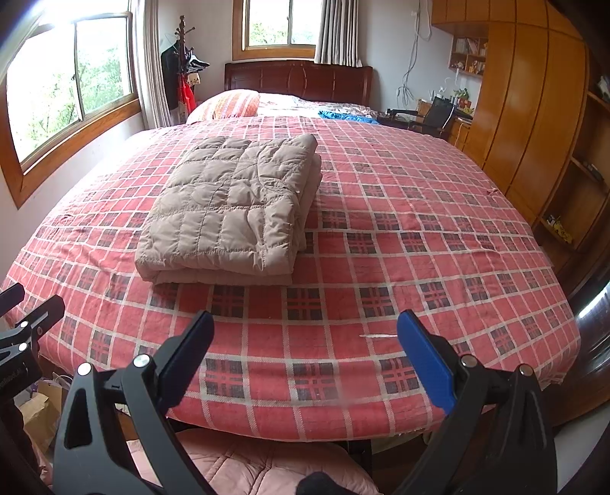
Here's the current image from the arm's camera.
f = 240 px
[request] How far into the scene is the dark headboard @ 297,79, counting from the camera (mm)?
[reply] 2242
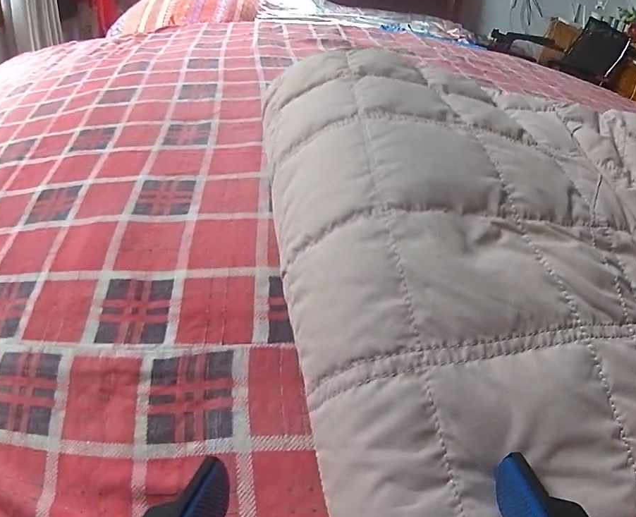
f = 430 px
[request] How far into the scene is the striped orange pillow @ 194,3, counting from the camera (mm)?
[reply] 1276
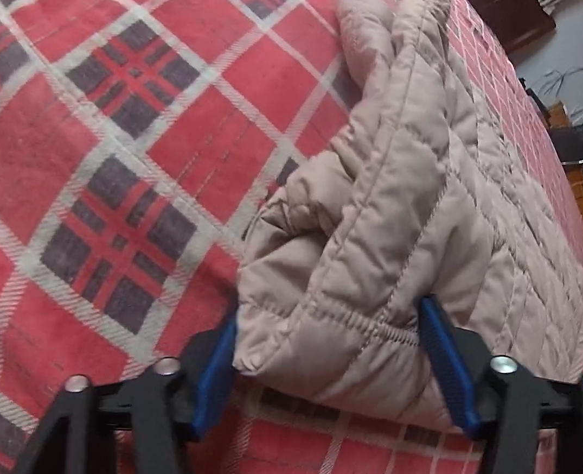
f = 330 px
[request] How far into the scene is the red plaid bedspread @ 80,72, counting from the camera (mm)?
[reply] 100
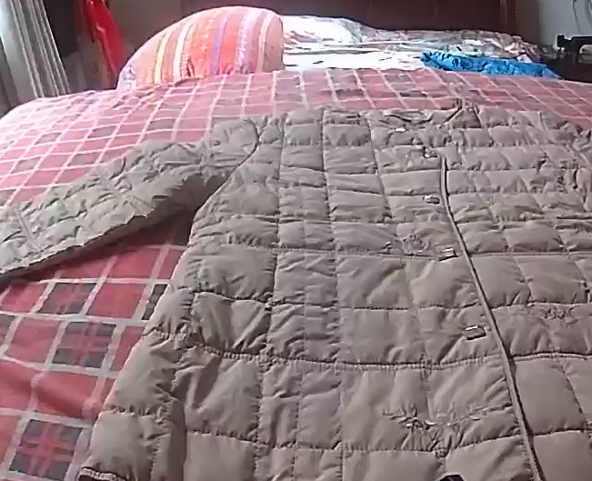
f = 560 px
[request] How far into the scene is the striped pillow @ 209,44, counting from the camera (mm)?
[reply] 1695
